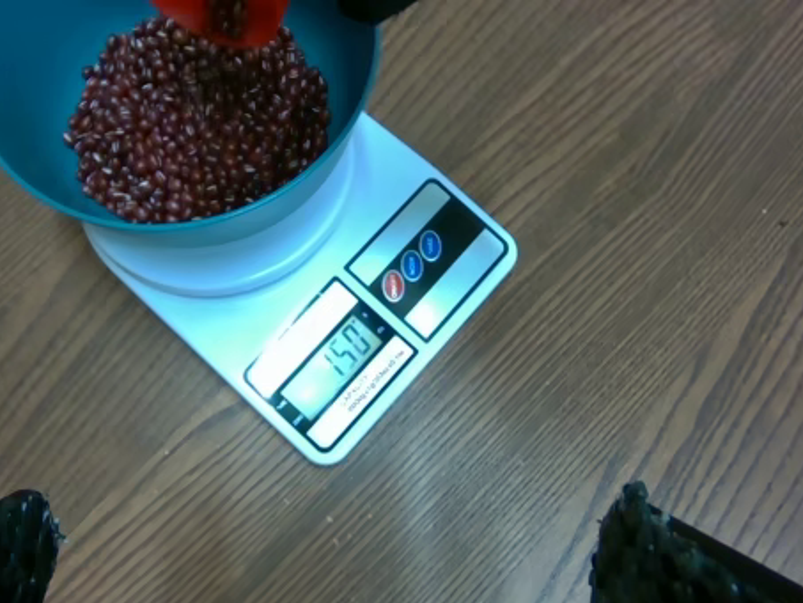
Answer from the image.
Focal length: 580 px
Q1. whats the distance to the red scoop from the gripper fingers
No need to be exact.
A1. 8 inches in a straight line.

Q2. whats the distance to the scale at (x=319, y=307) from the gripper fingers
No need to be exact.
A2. 8 inches in a straight line.

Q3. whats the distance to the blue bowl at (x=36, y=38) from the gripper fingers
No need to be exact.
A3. 11 inches in a straight line.

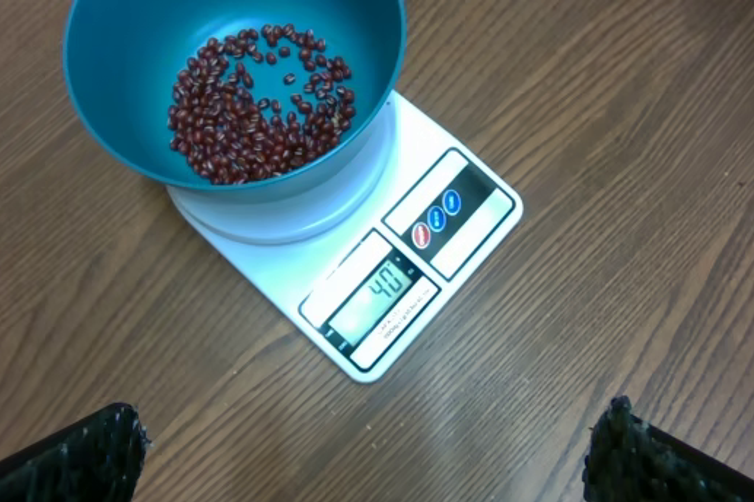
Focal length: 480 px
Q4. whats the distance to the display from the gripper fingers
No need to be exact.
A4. 7 inches in a straight line.

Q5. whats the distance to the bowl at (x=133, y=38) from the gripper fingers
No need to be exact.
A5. 11 inches in a straight line.

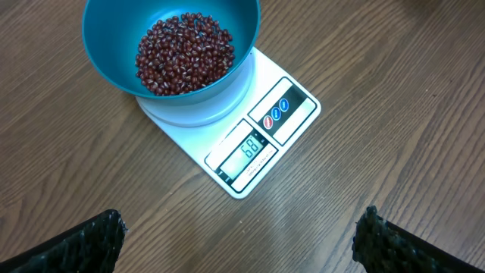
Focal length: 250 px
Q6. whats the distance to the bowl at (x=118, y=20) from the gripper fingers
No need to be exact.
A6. 11 inches in a straight line.

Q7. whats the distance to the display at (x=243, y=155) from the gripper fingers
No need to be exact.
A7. 7 inches in a straight line.

